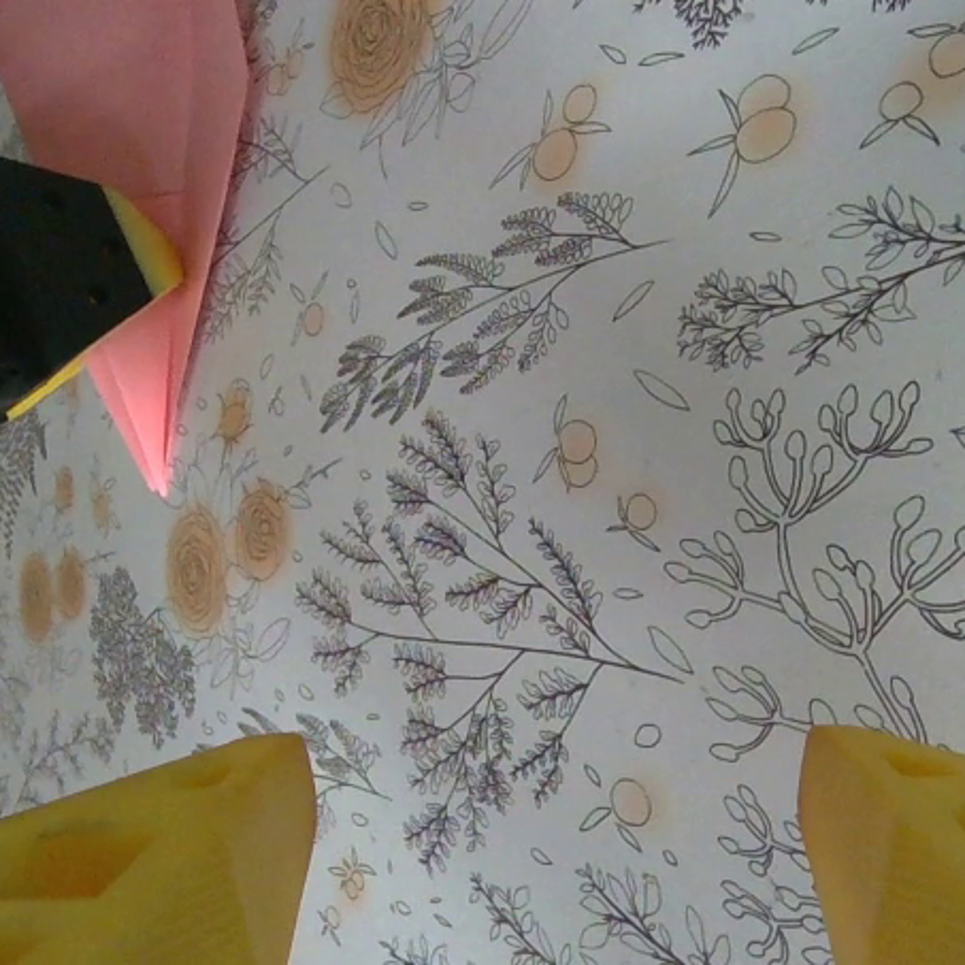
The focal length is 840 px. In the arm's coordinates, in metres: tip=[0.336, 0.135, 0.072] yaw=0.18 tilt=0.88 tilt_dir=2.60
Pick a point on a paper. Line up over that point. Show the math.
Paper: pixel (111, 39)
Going straight down, the gripper lands at: (792, 691)
Offset right in the picture ≈ -0.217 m
Offset up in the picture ≈ 0.193 m
Picture right, in the arm's axes = (cos(yaw), sin(yaw)) = (cos(0.18), sin(0.18)) = (0.984, 0.179)
Picture up, in the arm's axes = (-sin(yaw), cos(yaw)) = (-0.179, 0.984)
Move = offset right × picture right + offset up × picture up = -0.217 × (0.984, 0.179) + 0.193 × (-0.179, 0.984) = (-0.248, 0.151) m
Target = tip + move = (0.336, 0.135) + (-0.248, 0.151) = (0.088, 0.286) m
Length of the move = √((-0.248)² + 0.151²) = 0.290 m
Lined up already (within 0.02 m)? 0.290 ≥ 0.02, so no
